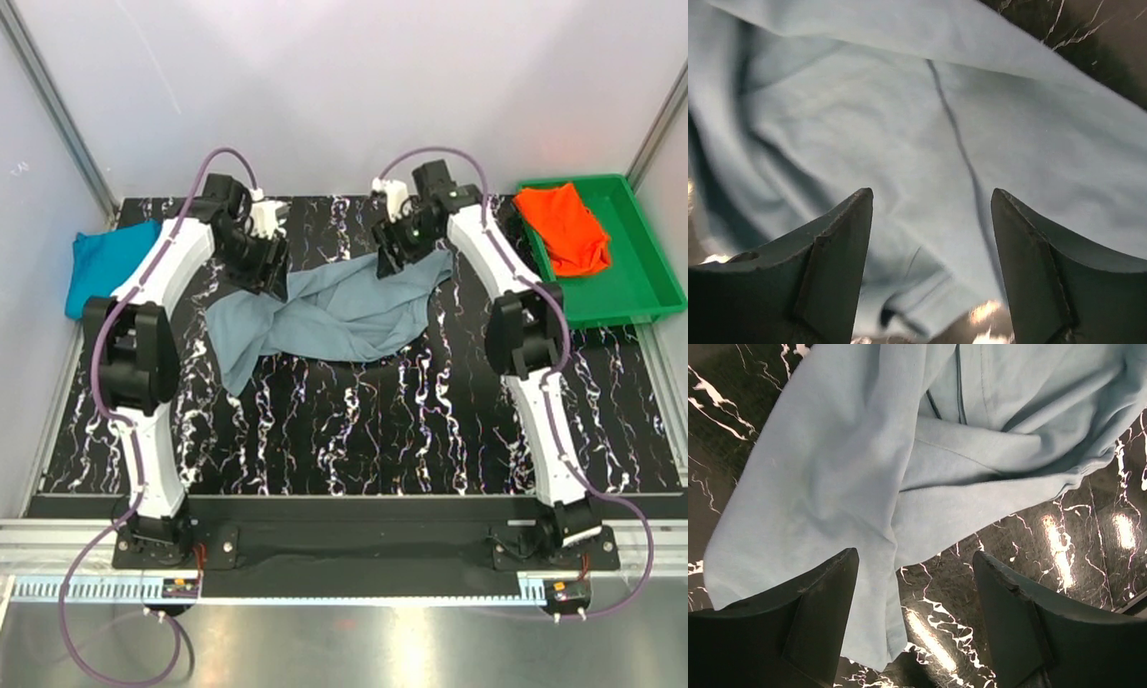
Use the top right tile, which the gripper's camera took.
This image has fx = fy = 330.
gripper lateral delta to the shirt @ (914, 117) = left by 1.0 centimetres
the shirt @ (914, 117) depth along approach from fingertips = 6.9 centimetres
